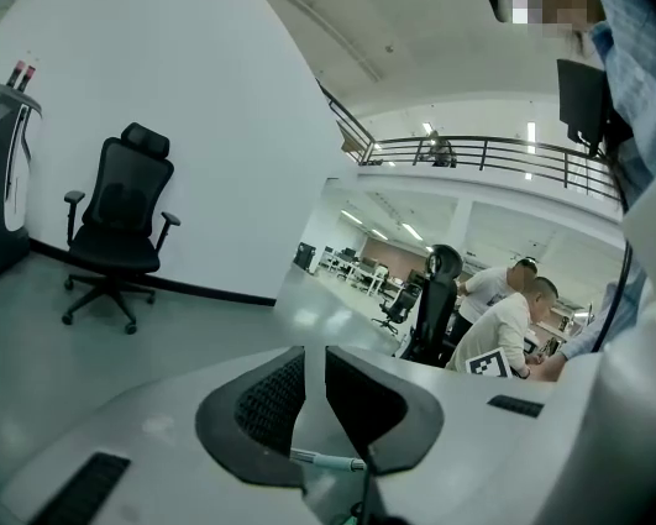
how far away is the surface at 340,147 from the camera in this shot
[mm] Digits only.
1972
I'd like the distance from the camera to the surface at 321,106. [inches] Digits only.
63.6
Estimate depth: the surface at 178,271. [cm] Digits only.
135.9
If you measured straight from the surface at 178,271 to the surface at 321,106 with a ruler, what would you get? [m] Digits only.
2.166
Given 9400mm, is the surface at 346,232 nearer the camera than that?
Yes.
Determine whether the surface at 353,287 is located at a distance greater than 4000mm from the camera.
Yes.
